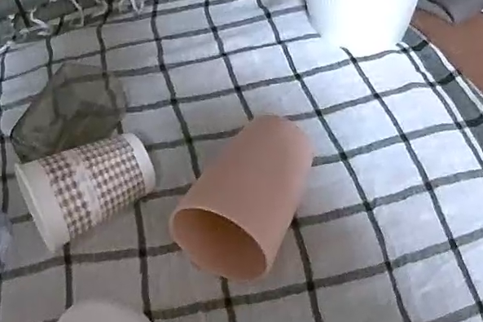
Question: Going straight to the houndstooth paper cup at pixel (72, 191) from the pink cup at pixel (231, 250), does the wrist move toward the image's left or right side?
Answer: left

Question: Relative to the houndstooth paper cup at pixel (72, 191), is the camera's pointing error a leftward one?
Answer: no

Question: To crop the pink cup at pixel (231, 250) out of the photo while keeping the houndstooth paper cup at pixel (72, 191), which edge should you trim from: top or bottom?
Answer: bottom

